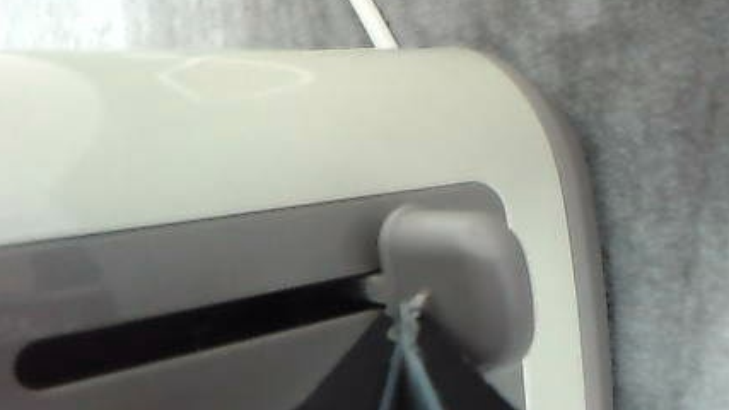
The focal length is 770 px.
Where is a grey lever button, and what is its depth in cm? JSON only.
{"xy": [451, 275], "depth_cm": 14.0}
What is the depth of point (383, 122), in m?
0.162
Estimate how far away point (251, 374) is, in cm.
13.1
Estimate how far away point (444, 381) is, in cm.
10.2
